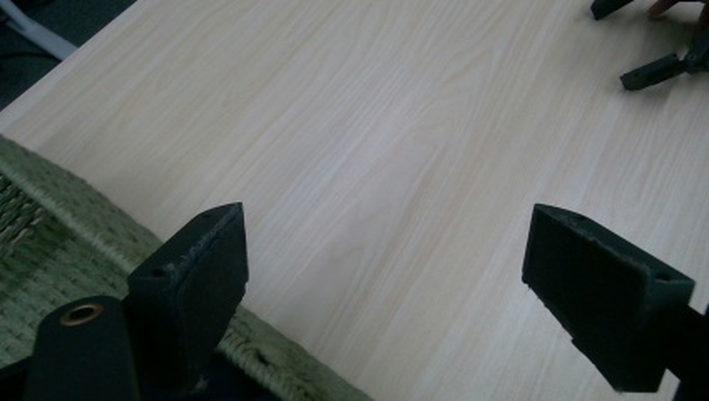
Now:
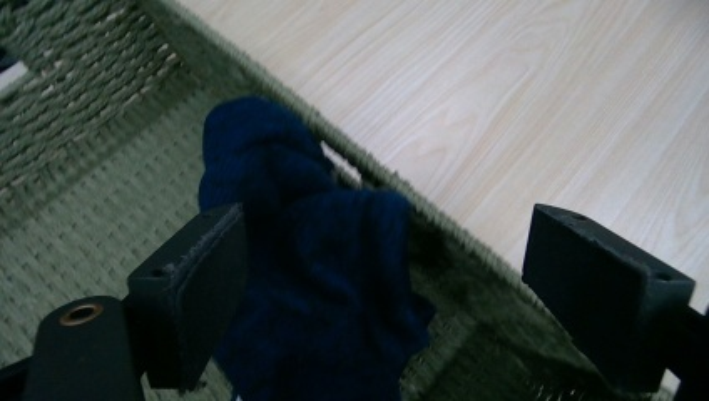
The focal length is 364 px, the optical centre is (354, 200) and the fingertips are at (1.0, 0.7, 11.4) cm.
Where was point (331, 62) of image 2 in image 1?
[237, 165]
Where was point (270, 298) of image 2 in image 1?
out of view
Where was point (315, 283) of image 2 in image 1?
out of view
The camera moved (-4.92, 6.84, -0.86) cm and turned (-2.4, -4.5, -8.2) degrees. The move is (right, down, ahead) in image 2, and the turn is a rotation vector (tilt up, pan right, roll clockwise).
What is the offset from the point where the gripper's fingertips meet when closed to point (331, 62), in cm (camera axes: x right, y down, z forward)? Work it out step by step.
Match in image 1: (237, 165)
Lens distortion: small
Without the rotation = (237, 165) rotated by (2.4, 4.5, 8.2) degrees = (274, 136)
Shift in y = 136 - 62 = 74 px
Pixels from centre = 136 - 200 = -64 px
Depth = (focal length · move down - pixels from centre · move ahead) / shift = (364 · 6.84 - (-64) · (-0.86)) / 74 = (2489.76 - 55.04) / 74 = 2434.72 / 74 = 32.9 cm
Right of the camera = (x - centre x) · depth / focal length = (331 - 354) · 32.9 / 364 = -2.1 cm
Down from the camera = (y - centre y) · depth / focal length = (62 - 200) · 32.9 / 364 = -12.5 cm
Offset = (right, down, depth) - fingertips = (-2.1, -12.5, 32.9) - (1.0, 0.7, 11.4) = (-3.1, -13.2, 21.5) cm
Would closing now pinch that exact spot? no
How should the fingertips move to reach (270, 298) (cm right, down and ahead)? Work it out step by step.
Match in image 1: out of view, so can't triangulate
Estimated depth ≈ 13.6 cm
Right of the camera = (x - centre x) · depth / focal length = (270 - 354) · 13.6 / 364 = -3.1 cm
Down from the camera = (y - centre y) · depth / focal length = (298 - 200) · 13.6 / 364 = 3.7 cm
Offset = (right, down, depth) - fingertips = (-3.1, 3.7, 13.6) - (1.0, 0.7, 11.4) = (-4.1, 3.0, 2.2) cm
Would closing now pinch that exact spot? no
